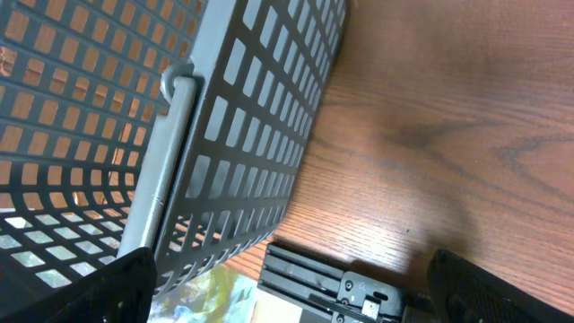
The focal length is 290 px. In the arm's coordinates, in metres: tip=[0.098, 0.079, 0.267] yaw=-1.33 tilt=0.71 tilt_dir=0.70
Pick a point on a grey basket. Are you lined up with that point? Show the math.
Grey basket: at (78, 187)
Where the gripper would land if lowered vertically: (371, 226)
Error right in the picture ≈ -0.292 m
Error up in the picture ≈ 0.041 m
Picture right, in the arm's axes = (cos(yaw), sin(yaw)) = (cos(-1.33), sin(-1.33)) = (0.238, -0.971)
Picture up, in the arm's axes = (-sin(yaw), cos(yaw)) = (0.971, 0.238)
Move = error right * picture right + error up * picture up = -0.292 * (0.238, -0.971) + 0.041 * (0.971, 0.238) = (-0.030, 0.293) m
Goal = tip + move = (0.098, 0.079) + (-0.030, 0.293) = (0.068, 0.372) m
Distance to move = sqrt((-0.030)^2 + 0.293^2) = 0.295 m
Lined up (within 0.02 m)? 0.295 >= 0.02, so no
